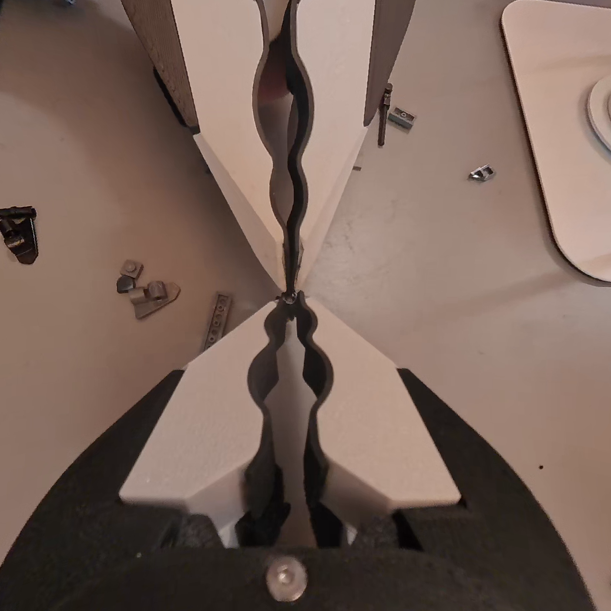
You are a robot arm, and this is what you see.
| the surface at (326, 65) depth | 4.7 inches. |
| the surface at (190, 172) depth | 7.7 inches. |
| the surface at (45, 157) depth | 7.3 inches. |
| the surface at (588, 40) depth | 11.1 inches. |
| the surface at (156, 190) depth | 7.5 inches. |
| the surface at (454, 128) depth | 9.3 inches. |
